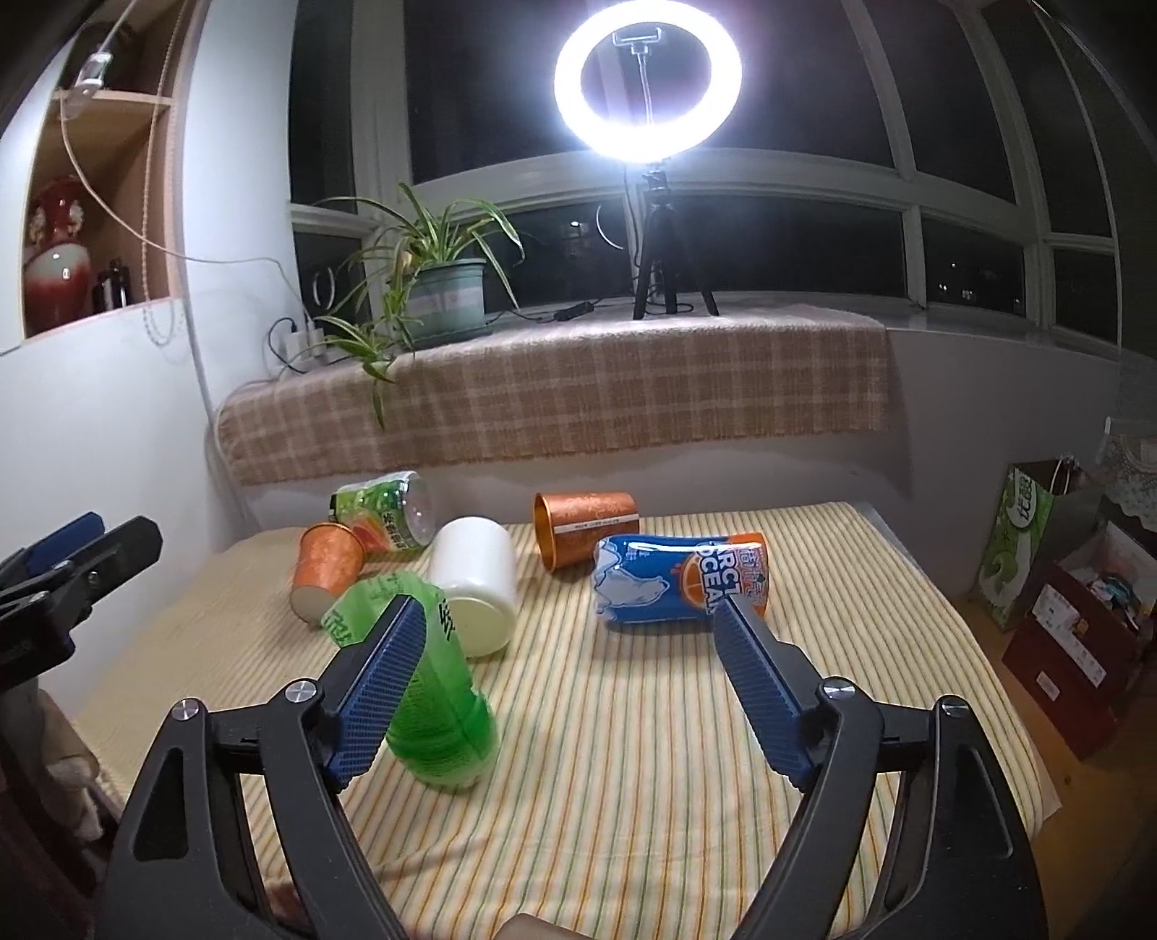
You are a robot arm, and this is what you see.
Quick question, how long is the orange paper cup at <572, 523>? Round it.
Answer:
About 10 cm
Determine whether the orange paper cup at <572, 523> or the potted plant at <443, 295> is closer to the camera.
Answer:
The orange paper cup
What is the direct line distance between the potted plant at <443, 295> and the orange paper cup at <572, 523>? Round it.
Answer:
About 38 cm
